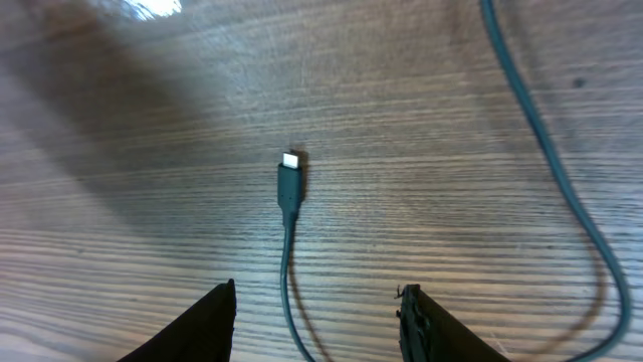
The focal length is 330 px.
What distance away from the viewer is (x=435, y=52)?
12.5cm

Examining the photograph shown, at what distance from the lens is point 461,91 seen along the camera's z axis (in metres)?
0.127

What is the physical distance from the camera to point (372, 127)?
0.143 metres

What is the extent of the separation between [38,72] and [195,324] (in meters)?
0.199

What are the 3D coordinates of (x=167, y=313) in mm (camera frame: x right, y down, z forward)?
(-112, 98, 240)

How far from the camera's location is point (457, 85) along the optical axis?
0.127 metres

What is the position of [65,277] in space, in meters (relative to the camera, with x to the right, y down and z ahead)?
(-0.203, 0.078, 0.259)

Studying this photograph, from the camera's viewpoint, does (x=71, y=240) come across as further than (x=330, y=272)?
Yes

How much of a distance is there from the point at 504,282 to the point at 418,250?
42 millimetres

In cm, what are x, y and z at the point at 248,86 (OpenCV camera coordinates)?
(-3.2, -4.3, 15.2)

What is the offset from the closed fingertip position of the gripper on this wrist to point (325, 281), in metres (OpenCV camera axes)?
(0.004, 0.022, 0.091)

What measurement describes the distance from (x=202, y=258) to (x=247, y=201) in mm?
59

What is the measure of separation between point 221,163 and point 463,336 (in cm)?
14.1

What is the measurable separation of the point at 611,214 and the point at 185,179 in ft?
0.660

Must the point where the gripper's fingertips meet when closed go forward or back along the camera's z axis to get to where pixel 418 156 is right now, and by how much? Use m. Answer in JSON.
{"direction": "forward", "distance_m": 0.048}

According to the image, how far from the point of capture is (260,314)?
0.212 m

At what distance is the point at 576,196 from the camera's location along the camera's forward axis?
13.1 cm

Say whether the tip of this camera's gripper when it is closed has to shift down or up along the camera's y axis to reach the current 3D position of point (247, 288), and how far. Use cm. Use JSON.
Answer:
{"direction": "down", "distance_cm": 3.3}

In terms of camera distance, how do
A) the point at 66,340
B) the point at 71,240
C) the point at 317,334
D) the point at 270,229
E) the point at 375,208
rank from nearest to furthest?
the point at 375,208, the point at 270,229, the point at 317,334, the point at 71,240, the point at 66,340

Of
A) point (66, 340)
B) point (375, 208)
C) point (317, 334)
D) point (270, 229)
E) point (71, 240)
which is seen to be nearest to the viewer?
point (375, 208)

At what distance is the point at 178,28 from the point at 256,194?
88mm

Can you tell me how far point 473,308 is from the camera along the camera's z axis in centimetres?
16.5

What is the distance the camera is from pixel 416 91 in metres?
0.132

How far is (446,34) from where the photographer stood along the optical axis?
121mm

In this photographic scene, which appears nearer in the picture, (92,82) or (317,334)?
(92,82)

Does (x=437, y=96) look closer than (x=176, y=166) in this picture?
Yes

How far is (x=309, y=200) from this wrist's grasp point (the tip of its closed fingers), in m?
0.076
